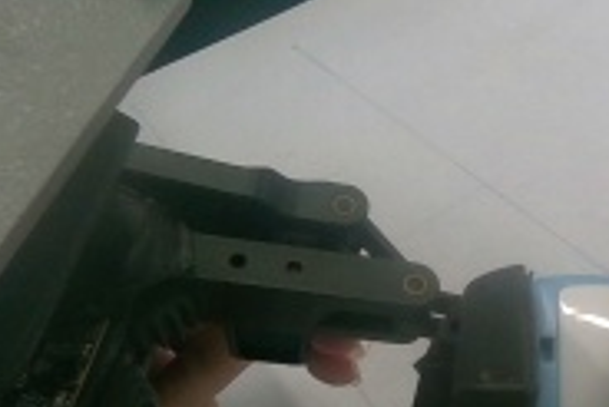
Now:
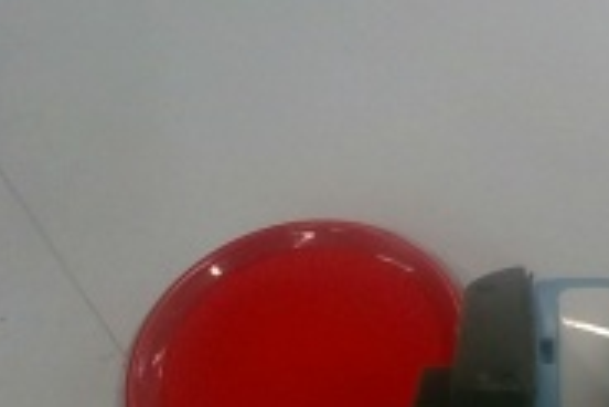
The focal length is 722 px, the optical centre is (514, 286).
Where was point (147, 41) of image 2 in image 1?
[601, 124]
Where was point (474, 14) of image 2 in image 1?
out of view
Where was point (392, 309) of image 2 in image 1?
out of view
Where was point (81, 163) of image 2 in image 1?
[593, 210]
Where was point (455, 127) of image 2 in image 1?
out of view
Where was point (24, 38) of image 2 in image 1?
[509, 132]
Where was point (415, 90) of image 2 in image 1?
out of view
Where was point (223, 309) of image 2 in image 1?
out of view
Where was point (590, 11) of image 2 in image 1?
out of view
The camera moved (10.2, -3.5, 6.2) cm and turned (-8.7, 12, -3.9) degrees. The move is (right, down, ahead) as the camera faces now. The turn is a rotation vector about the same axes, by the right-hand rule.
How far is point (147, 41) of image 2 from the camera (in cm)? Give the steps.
In image 1: (601, 124)
Lens distortion: small
Corrected for the turn = (601, 124) rotated by (8.7, -12, 3.9) degrees = (465, 6)
Shift in x = 465 - 147 = 318 px
Pixels from centre = 465 - 514 = -49 px
Depth = (focal length × move right - pixels from centre × move ahead) / shift = (722 × 10.2 - (-49) × 6.2) / 318 = (7364.4 - (-303.8)) / 318 = 7668.2 / 318 = 24.1 cm
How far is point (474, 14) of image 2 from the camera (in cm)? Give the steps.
In image 1: out of view, so can't triangulate
Estimated depth ≈ 25.1 cm
